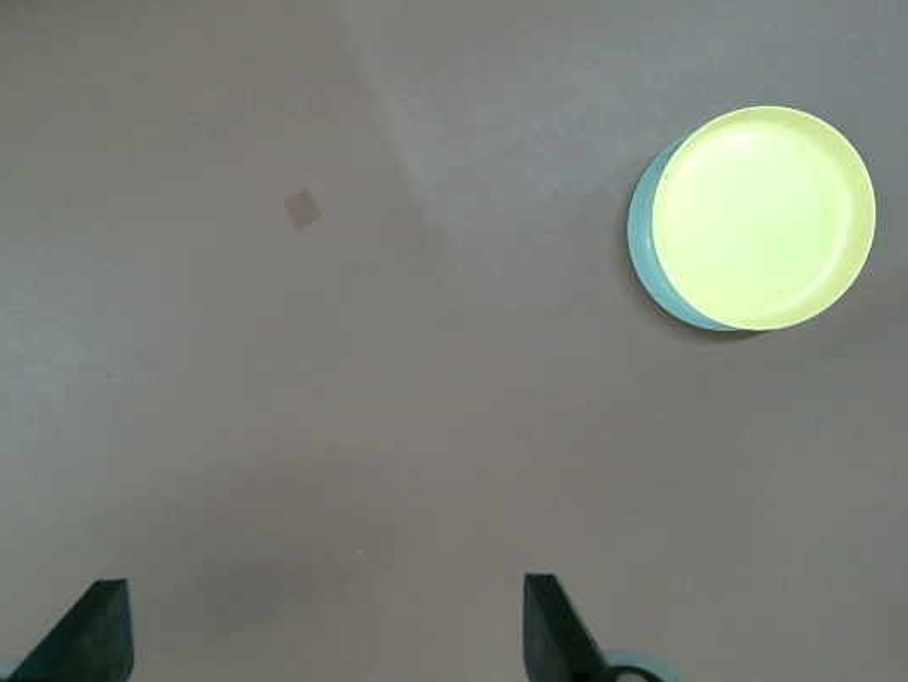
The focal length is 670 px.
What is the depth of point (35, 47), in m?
0.593
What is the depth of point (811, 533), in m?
0.598
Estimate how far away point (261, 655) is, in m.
0.625
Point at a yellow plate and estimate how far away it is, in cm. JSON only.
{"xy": [766, 216], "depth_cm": 56.3}
